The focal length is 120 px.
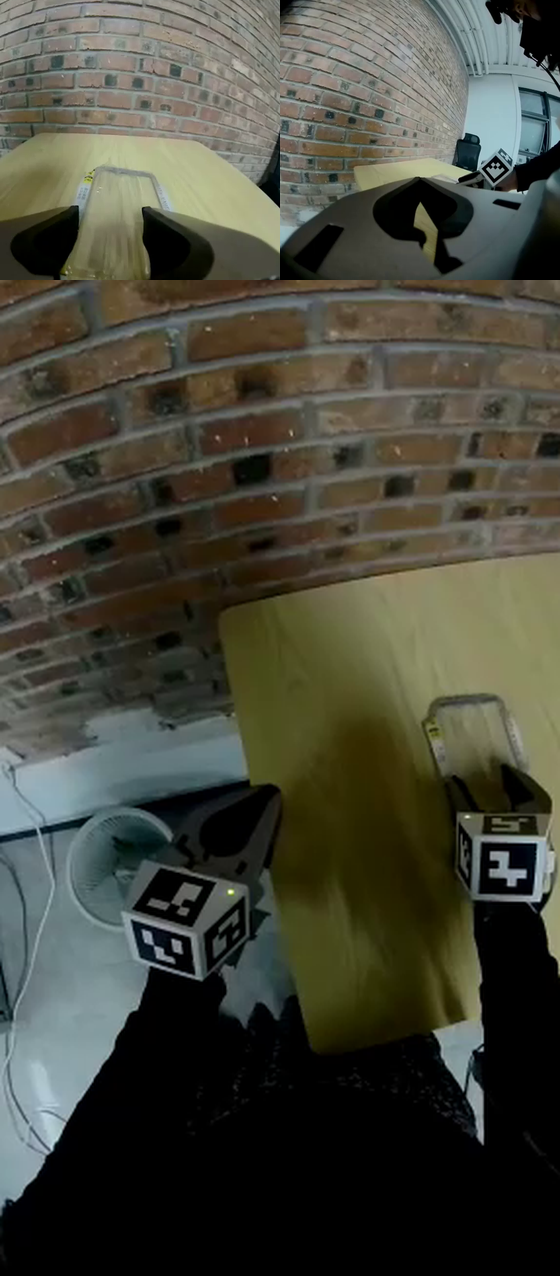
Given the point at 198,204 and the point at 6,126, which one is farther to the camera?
the point at 6,126

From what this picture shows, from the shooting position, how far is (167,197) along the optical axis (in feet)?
0.505

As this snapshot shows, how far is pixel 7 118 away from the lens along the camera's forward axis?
0.282 m

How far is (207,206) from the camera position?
17.9cm

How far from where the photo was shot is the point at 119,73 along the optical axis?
0.342 metres

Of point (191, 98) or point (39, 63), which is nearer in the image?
point (39, 63)

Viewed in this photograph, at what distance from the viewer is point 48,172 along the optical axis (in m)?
0.175

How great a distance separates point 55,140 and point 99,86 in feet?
0.715

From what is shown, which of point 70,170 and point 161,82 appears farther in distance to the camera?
point 161,82

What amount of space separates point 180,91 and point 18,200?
504 millimetres

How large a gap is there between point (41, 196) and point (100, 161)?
5.61 inches

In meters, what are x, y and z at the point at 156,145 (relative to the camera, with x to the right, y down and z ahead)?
(0.052, 0.017, 0.381)

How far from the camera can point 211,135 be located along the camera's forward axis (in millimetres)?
499

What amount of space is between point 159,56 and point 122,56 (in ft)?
0.383

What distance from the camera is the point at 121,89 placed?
0.361 metres

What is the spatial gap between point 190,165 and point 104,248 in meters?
0.268

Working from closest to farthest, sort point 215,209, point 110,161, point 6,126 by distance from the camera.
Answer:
1. point 215,209
2. point 110,161
3. point 6,126

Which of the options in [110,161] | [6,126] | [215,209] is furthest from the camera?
[6,126]

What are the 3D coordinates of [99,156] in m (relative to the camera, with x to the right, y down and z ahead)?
(-0.095, 0.039, 0.266)

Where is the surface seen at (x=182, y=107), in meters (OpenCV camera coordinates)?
(0.154, -0.115, 0.427)

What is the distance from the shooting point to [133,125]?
1.354ft

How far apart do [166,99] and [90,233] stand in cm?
41.4

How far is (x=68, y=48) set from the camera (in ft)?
0.899
